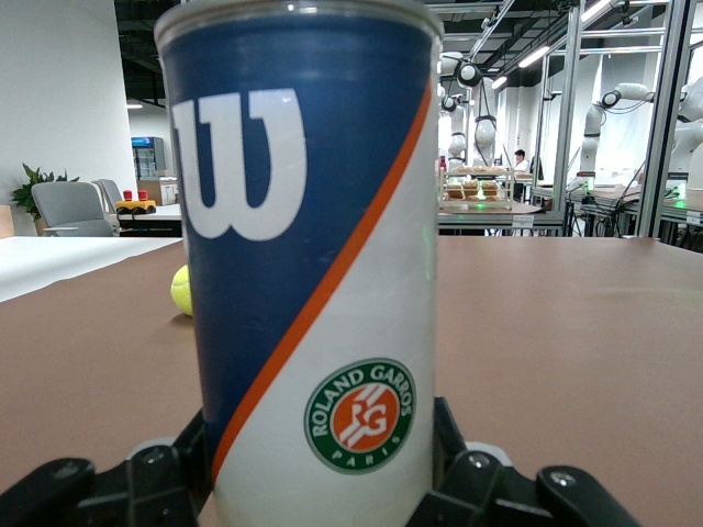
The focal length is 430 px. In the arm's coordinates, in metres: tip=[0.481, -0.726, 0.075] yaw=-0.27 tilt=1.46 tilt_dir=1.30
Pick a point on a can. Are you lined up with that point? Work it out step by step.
Can: at (303, 121)
Going straight down, the gripper lands: below the picture
Gap right in the picture: about 0.000 m
Gap up in the picture: about -0.054 m (as if seen from straight overhead; perspective puts the point's pixel above the landing spot)
Picture right, in the arm's axes = (cos(yaw), sin(yaw)) = (cos(-0.27), sin(-0.27)) = (0.964, -0.267)
Picture up, in the arm's axes = (-sin(yaw), cos(yaw)) = (0.267, 0.964)
Move = gap right * picture right + gap up * picture up = 0.000 * (0.964, -0.267) + (-0.054) * (0.267, 0.964) = (-0.014, -0.052) m
Target = tip + move = (0.481, -0.726) + (-0.014, -0.052) = (0.467, -0.778) m
Distance to move = sqrt((-0.014)^2 + (-0.052)^2) = 0.054 m
Lined up (within 0.02 m)? 0.054 >= 0.02, so no
